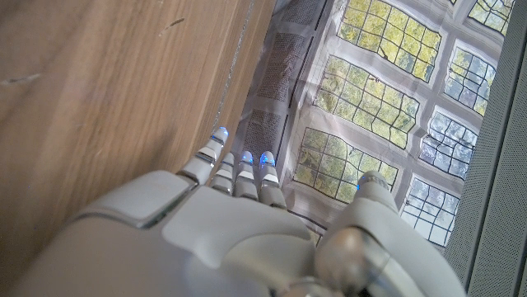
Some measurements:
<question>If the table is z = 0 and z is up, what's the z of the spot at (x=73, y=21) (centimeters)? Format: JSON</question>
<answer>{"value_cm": 0.0}</answer>
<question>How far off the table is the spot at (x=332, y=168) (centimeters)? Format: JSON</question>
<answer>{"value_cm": 31.3}</answer>
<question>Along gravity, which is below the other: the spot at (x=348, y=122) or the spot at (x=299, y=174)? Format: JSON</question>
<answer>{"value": "spot at (x=299, y=174)"}</answer>
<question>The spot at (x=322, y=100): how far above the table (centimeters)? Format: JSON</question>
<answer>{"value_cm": 23.0}</answer>
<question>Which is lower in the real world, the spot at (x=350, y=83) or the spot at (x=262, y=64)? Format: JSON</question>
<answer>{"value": "spot at (x=262, y=64)"}</answer>
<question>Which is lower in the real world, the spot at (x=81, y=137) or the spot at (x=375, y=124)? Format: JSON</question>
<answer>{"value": "spot at (x=81, y=137)"}</answer>
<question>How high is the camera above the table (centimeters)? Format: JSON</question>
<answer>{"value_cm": 9.9}</answer>
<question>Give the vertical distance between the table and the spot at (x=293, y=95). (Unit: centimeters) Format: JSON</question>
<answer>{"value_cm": 14.3}</answer>
